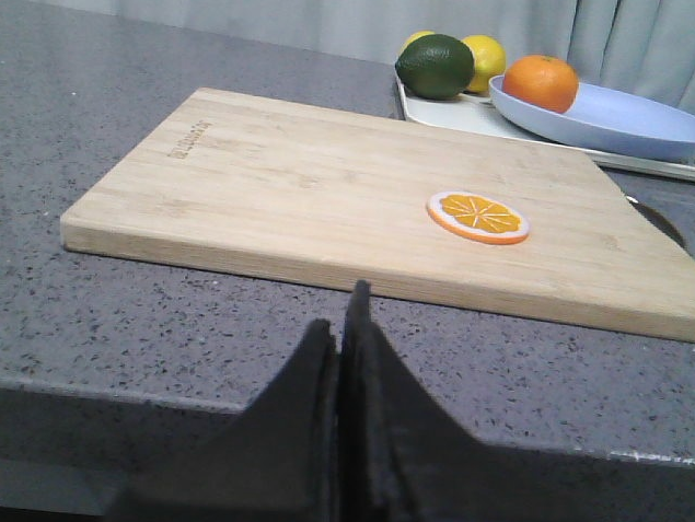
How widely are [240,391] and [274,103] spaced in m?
0.30

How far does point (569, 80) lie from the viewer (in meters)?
0.54

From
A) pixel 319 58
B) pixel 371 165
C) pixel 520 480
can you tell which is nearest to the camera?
pixel 520 480

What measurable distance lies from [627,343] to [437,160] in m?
0.18

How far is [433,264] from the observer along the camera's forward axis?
25.9cm

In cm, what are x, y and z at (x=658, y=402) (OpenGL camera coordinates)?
(12.8, -5.8, -22.5)

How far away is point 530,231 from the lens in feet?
1.01

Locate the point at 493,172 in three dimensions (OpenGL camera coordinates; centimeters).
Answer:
(10.4, 6.3, -38.1)

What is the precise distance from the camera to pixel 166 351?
204 mm

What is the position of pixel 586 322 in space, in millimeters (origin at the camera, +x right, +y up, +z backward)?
(114, -29, -261)

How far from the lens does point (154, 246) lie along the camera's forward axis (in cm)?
24.5

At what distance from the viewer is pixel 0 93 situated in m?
0.40

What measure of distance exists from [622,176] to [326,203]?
0.32 m

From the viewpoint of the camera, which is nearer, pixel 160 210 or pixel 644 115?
pixel 160 210

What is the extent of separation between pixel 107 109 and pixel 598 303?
36.5 centimetres

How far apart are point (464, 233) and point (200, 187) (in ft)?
0.47

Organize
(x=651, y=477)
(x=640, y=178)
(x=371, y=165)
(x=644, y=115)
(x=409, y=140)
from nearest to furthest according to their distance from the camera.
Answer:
(x=651, y=477)
(x=371, y=165)
(x=409, y=140)
(x=640, y=178)
(x=644, y=115)

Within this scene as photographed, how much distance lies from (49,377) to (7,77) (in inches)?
14.24

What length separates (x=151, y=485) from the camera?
59 millimetres

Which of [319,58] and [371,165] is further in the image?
[319,58]

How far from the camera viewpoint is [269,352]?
211mm

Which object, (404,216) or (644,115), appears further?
(644,115)

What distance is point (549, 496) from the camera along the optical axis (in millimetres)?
62
